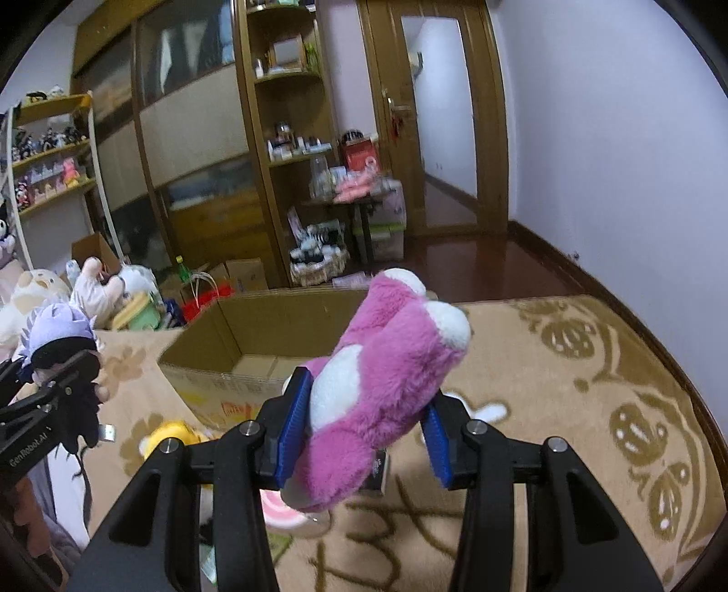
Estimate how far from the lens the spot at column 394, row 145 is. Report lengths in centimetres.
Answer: The spot at column 394, row 145 sits about 162.5 cm away.
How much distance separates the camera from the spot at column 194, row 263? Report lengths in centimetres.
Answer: The camera is 148.1 cm from the spot at column 194, row 263.
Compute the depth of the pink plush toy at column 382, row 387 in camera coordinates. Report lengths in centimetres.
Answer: Looks like 8.0 cm.
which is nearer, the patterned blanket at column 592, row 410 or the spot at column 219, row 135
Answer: The patterned blanket at column 592, row 410 is in front.
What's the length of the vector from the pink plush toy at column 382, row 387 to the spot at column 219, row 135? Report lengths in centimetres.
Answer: ~145.4 cm
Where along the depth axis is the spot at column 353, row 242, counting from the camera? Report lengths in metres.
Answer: Roughly 1.629 m from the viewpoint.
